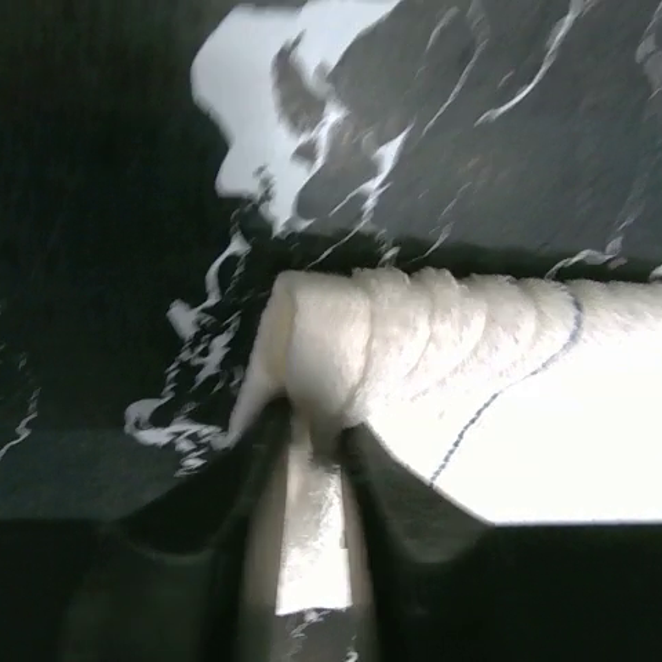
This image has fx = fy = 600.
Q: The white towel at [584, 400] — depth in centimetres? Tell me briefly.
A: Looks like 16.8 cm.
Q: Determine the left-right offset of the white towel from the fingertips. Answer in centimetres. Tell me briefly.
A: 7.7 cm right, more or less.
